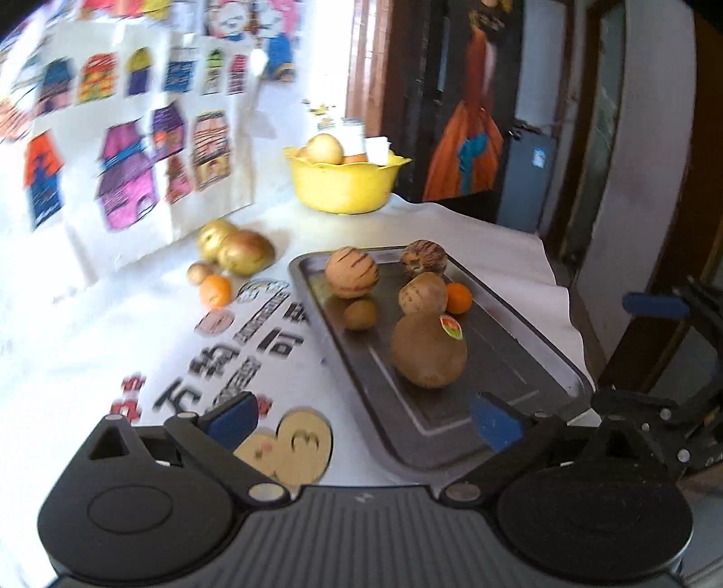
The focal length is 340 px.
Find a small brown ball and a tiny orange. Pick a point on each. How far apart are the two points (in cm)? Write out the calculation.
Small brown ball: pixel (360, 317), depth ≈ 28.8 cm
Tiny orange: pixel (457, 292), depth ≈ 32.4 cm
Difference in the image plane ≈ 9.9 cm
Depth difference = 32.4 − 28.8 = 3.6 cm
Straight-line distance = √(difference in the image plane² + depth difference²) = √(9.9² + 3.6²) = 10.5 cm
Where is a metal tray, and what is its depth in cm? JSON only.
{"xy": [425, 429], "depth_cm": 21.5}
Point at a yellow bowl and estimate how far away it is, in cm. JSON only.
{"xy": [350, 188], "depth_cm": 49.7}
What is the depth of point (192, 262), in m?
0.378
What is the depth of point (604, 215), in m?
1.257
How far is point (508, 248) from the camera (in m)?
0.510
